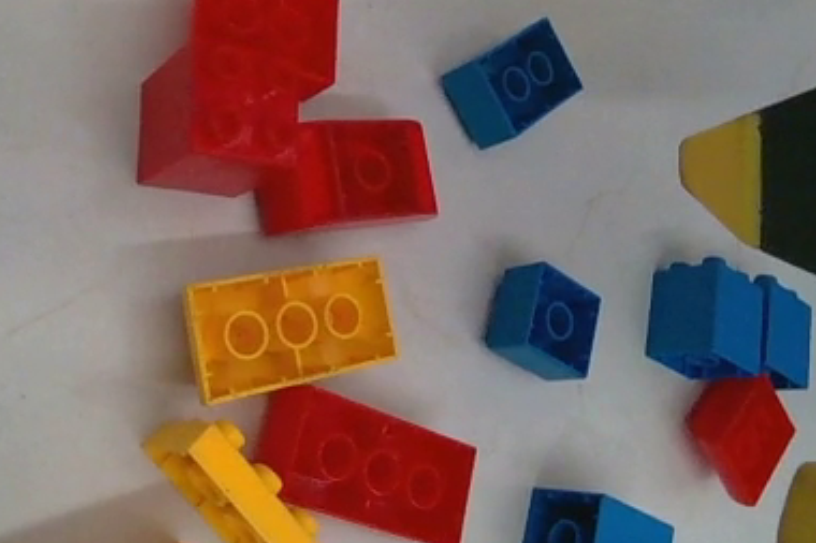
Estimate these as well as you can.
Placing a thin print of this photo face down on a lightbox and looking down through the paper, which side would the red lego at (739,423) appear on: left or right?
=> left
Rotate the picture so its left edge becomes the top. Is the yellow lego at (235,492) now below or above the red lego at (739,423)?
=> above
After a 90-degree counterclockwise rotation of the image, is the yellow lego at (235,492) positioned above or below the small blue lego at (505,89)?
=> below
